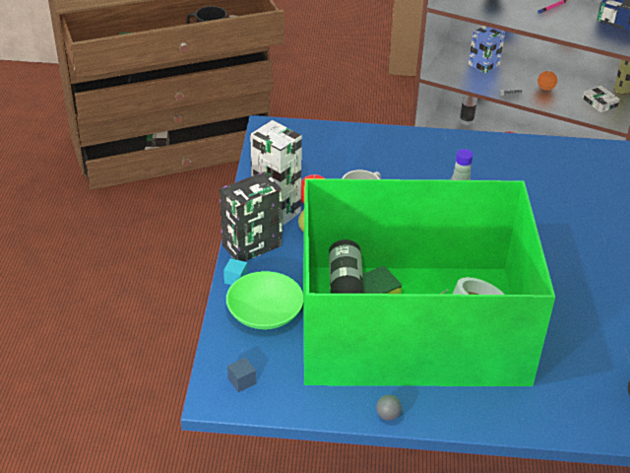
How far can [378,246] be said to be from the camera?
1.965 meters

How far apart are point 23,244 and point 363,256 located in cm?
143.9

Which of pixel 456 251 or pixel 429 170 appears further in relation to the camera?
pixel 429 170

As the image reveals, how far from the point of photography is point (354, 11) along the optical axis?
4145 mm

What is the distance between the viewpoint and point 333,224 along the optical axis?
75.80 inches

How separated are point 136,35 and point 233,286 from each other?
3.927 feet

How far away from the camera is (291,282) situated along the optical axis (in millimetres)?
1919

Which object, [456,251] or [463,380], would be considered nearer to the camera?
[463,380]

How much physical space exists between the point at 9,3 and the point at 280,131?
79.91 inches

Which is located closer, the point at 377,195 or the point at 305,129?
the point at 377,195

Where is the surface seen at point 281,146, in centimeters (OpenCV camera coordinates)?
(-6.5, -17.3, 196.8)

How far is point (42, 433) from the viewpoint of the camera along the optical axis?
2.534 m

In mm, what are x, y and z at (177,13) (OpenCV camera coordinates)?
(-417, -677, 3109)

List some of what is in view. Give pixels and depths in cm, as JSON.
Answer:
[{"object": "bottle", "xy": [346, 267], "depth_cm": 186.6}]

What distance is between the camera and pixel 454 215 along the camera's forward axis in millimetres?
1915

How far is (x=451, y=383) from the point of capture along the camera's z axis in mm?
1782

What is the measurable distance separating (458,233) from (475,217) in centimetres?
4.9

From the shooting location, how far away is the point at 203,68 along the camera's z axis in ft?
10.992
